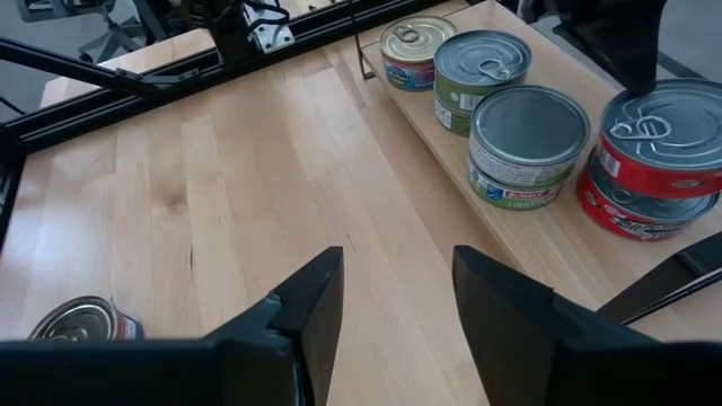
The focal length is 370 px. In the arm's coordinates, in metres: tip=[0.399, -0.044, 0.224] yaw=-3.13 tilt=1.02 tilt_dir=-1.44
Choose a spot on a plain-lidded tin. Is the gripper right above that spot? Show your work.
Plain-lidded tin: pixel (660, 139)
Where the gripper would land: (422, 397)
Error right in the picture: about 0.173 m
Error up in the picture: about 0.128 m
Picture right, in the arm's axes = (cos(yaw), sin(yaw)) = (cos(-3.13), sin(-3.13)) = (-1.000, -0.012)
Picture up, in the arm's axes = (-sin(yaw), cos(yaw)) = (0.012, -1.000)
Move = error right * picture right + error up * picture up = 0.173 * (-1.000, -0.012) + 0.128 * (0.012, -1.000) = (-0.171, -0.130) m
New position = tip + move = (0.399, -0.044) + (-0.171, -0.130) = (0.228, -0.174) m
Length of the move = sqrt((-0.171)^2 + (-0.130)^2) = 0.215 m
Lined up (within 0.02 m)? 0.215 >= 0.02, so no
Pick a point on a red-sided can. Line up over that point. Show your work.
Red-sided can: pixel (648, 219)
Where the gripper would land: (422, 397)
Error right in the picture: about 0.174 m
Error up in the picture: about 0.099 m
Picture right, in the arm's axes = (cos(yaw), sin(yaw)) = (cos(-3.13), sin(-3.13)) = (-1.000, -0.012)
Picture up, in the arm's axes = (-sin(yaw), cos(yaw)) = (0.012, -1.000)
Move = error right * picture right + error up * picture up = 0.174 * (-1.000, -0.012) + 0.099 * (0.012, -1.000) = (-0.173, -0.101) m
New position = tip + move = (0.399, -0.044) + (-0.173, -0.101) = (0.226, -0.145) m
Length of the move = sqrt((-0.173)^2 + (-0.101)^2) = 0.200 m
Lined up before the move (within 0.02 m)? 0.200 >= 0.02, so no
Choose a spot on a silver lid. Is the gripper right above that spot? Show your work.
Silver lid: pixel (482, 58)
Where the gripper would land: (422, 397)
Error right in the picture: about 0.084 m
Error up in the picture: about 0.257 m
Picture right, in the arm's axes = (cos(yaw), sin(yaw)) = (cos(-3.13), sin(-3.13)) = (-1.000, -0.012)
Picture up, in the arm's axes = (-sin(yaw), cos(yaw)) = (0.012, -1.000)
Move = error right * picture right + error up * picture up = 0.084 * (-1.000, -0.012) + 0.257 * (0.012, -1.000) = (-0.081, -0.258) m
New position = tip + move = (0.399, -0.044) + (-0.081, -0.258) = (0.318, -0.302) m
Length of the move = sqrt((-0.081)^2 + (-0.258)^2) = 0.270 m
Lined up (within 0.02 m)? 0.270 >= 0.02, so no
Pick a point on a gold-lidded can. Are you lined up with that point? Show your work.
Gold-lidded can: pixel (86, 319)
Where the gripper would land: (422, 397)
Error right in the picture: about -0.286 m
Error up in the picture: about 0.057 m
Picture right, in the arm's axes = (cos(yaw), sin(yaw)) = (cos(-3.13), sin(-3.13)) = (-1.000, -0.012)
Picture up, in the arm's axes = (-sin(yaw), cos(yaw)) = (0.012, -1.000)
Move = error right * picture right + error up * picture up = -0.286 * (-1.000, -0.012) + 0.057 * (0.012, -1.000) = (0.287, -0.054) m
New position = tip + move = (0.399, -0.044) + (0.287, -0.054) = (0.686, -0.098) m
Length of the move = sqrt(0.287^2 + (-0.054)^2) = 0.292 m
Lined up (within 0.02 m)? 0.292 >= 0.02, so no
